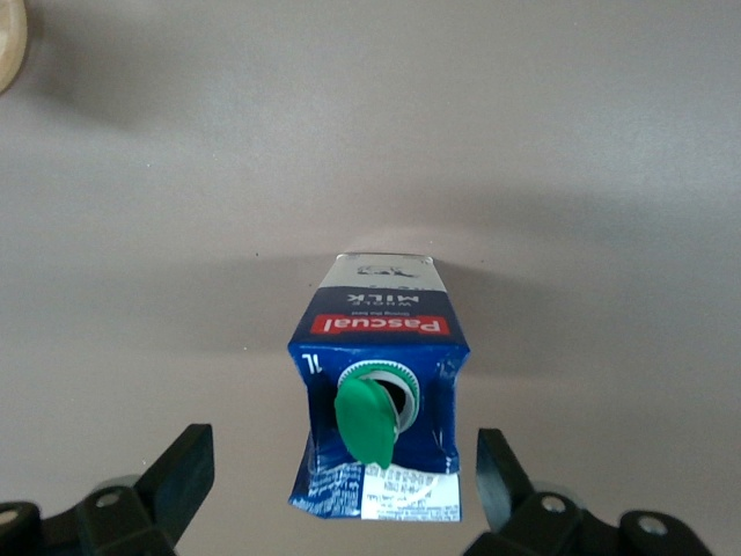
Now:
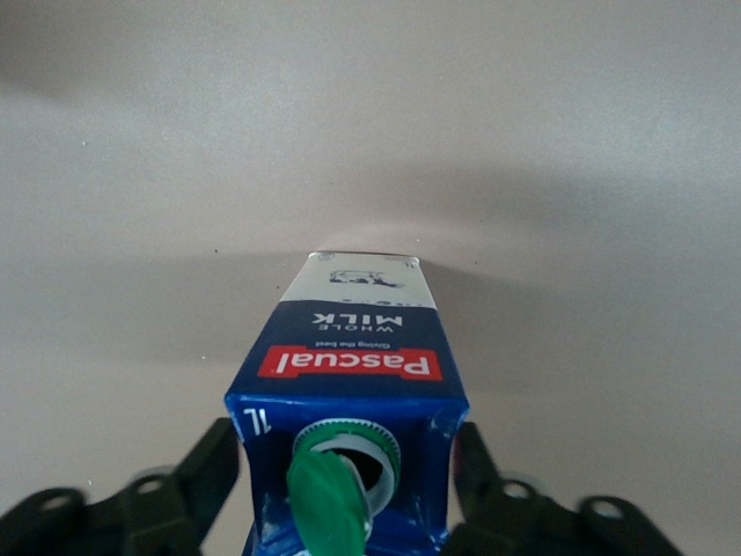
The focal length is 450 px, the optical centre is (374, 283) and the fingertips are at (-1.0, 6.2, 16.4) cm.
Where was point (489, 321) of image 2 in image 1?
[496, 312]
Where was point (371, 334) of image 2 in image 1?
[394, 307]
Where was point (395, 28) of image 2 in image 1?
[408, 63]
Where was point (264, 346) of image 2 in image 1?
[312, 315]
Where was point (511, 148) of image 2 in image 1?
[510, 161]
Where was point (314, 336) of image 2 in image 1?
[349, 308]
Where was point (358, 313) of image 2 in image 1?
[383, 294]
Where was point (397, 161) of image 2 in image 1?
[412, 174]
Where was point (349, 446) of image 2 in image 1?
[381, 378]
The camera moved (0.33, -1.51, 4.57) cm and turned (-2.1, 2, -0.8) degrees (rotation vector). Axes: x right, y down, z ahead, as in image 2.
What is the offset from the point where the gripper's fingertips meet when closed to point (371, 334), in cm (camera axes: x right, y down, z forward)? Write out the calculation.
Match in image 1: (394, 307)
Lens distortion: small
Corrected for the turn = (394, 307) rotated by (2.1, -2, 0.8) degrees = (378, 291)
Shift in y = 291 - 334 = -43 px
Pixels from centre = 291 - 283 = 8 px
Depth = (focal length * move down - pixels from centre * move ahead) / shift = (450 * (-1.51) - 8 * 4.57) / (-43) = (-679.5 - 36.56) / (-43) = -716.06 / (-43) = 16.7 cm
Right of the camera = (x - centre x) * depth / focal length = (371 - 374) * 16.7 / 450 = -0.1 cm
Down from the camera = (y - centre y) * depth / focal length = (334 - 283) * 16.7 / 450 = 1.9 cm
From the fingertips = (right, down, depth) - fingertips = (-0.1, 1.9, 16.7) - (-1.0, 6.2, 16.4) = (0.9, -4.3, 0.3) cm
If I closed now, would that point be between the fingertips? no
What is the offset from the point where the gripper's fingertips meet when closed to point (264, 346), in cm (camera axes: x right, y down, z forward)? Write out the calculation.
Match in image 1: (312, 315)
Lens distortion: small
Corrected for the turn = (312, 315) rotated by (2.1, -2, 0.8) degrees = (296, 298)
Shift in y = 298 - 346 = -48 px
Pixels from centre = 298 - 283 = 15 px
Depth = (focal length * move down - pixels from centre * move ahead) / shift = (450 * (-1.51) - 15 * 4.57) / (-48) = (-679.5 - 68.55) / (-48) = -748.05 / (-48) = 15.6 cm
Right of the camera = (x - centre x) * depth / focal length = (264 - 374) * 15.6 / 450 = -3.8 cm
Down from the camera = (y - centre y) * depth / focal length = (346 - 283) * 15.6 / 450 = 2.2 cm
From the fingertips = (right, down, depth) - fingertips = (-3.8, 2.2, 15.6) - (-1.0, 6.2, 16.4) = (-2.8, -4.0, -0.8) cm
If I closed now, would that point be between the fingertips? no
